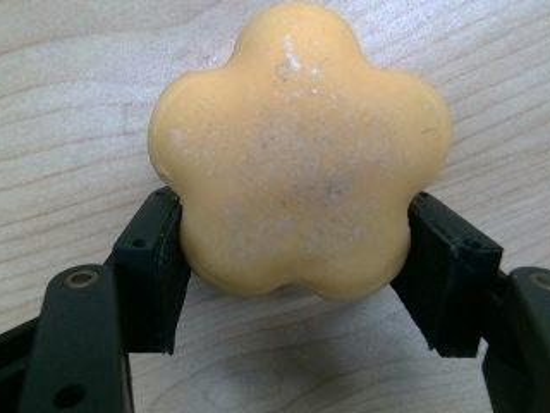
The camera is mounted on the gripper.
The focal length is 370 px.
The true width of the flower-shaped soap is 5.9 centimetres.
The flower-shaped soap is at a depth of 7.2 centimetres.
